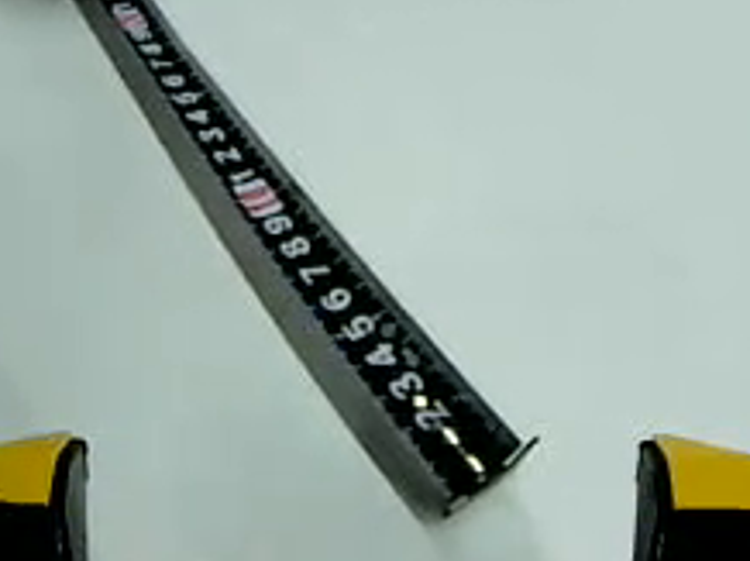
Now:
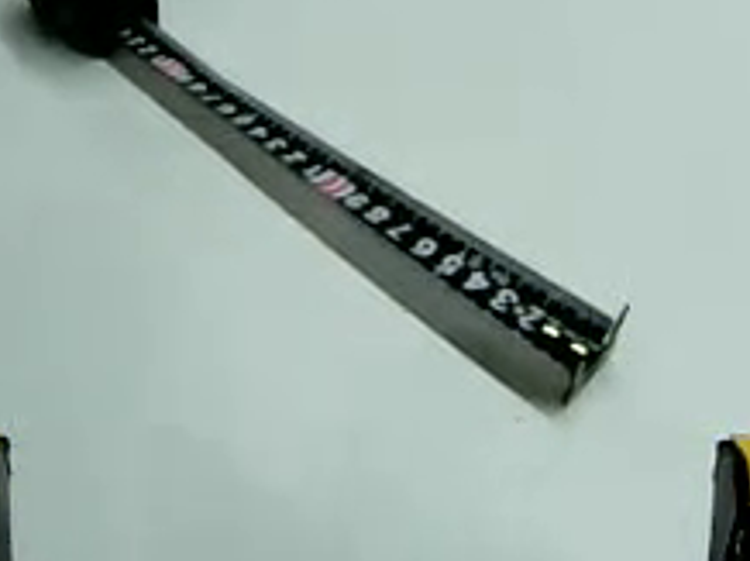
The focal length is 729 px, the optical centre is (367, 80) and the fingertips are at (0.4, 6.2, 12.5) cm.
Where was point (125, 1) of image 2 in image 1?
out of view
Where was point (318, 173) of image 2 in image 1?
[246, 181]
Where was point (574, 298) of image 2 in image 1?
[484, 405]
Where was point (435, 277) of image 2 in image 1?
[336, 341]
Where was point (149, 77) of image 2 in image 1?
[107, 27]
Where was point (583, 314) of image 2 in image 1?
[490, 426]
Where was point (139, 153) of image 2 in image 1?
[82, 114]
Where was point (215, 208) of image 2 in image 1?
[142, 195]
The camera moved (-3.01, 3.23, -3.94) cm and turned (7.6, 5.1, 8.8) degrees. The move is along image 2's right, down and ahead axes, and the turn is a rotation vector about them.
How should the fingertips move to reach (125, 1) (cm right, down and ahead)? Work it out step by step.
Match in image 1: out of view, so can't triangulate
Depth ≈ 30.8 cm
Right of the camera ≈ -10.7 cm
Down from the camera ≈ -3.5 cm
Offset = (right, down, depth) − fingertips = (-10.7, -3.5, 30.8) − (0.4, 6.2, 12.5) = (-11.1, -9.7, 18.3) cm
Between the fingers? no
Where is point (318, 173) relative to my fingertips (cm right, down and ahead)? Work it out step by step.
Match in image 1: (246, 181)
Lens distortion: small
With the camera's turn undone = (246, 181) rotated by (-7.6, -5.1, -8.8) degrees = (199, 308)
Parallax in y = 308 − 173 = 135 px
Pixels from centre = 308 − 80 = 228 px
Depth = (focal length × move down − pixels from centre × move ahead) ÷ parallax = (729 × 3.23 − 228 × (-3.94)) ÷ 135 = (2354.67 − (-898.32)) ÷ 135 = 3252.99 ÷ 135 = 24.1 cm
Right of the camera = (x − centre x) × depth ÷ focal length = (318 − 367) × 24.1 ÷ 729 = -1.6 cm
Down from the camera = (y − centre y) × depth ÷ focal length = (173 − 80) × 24.1 ÷ 729 = 3.1 cm
Offset = (right, down, depth) − fingertips = (-1.6, 3.1, 24.1) − (0.4, 6.2, 12.5) = (-2.0, -3.1, 11.6) cm
Between the fingers? no
